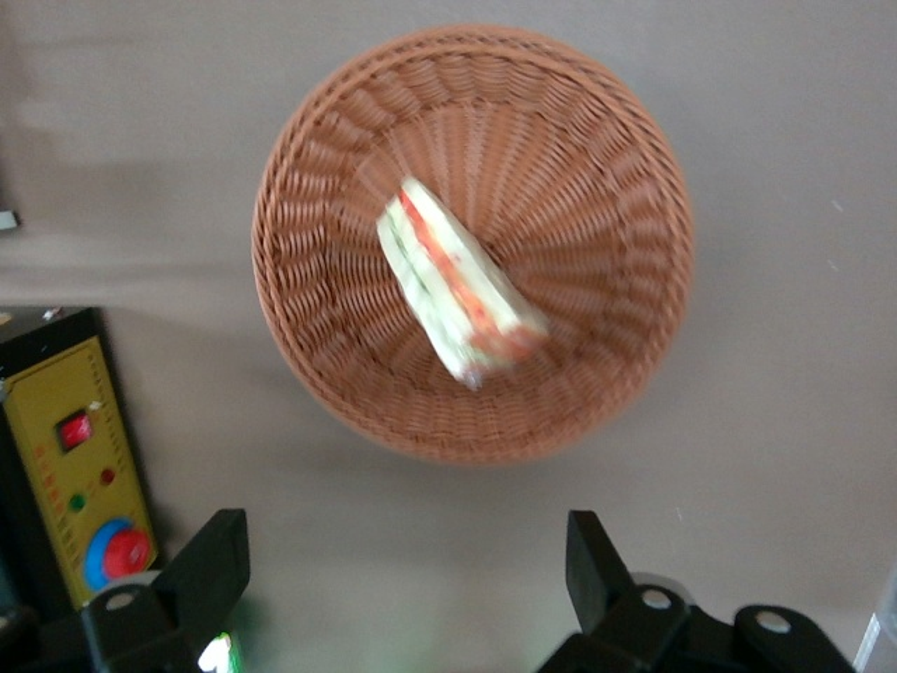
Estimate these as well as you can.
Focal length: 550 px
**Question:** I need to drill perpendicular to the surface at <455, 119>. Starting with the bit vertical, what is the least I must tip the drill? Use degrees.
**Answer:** 2

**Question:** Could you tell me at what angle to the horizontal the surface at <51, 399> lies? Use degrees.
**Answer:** 89

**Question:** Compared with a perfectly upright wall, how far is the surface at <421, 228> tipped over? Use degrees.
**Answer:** 41

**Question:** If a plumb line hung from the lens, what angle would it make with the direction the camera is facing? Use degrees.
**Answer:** 21

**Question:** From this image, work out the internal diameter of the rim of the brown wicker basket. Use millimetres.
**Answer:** 274

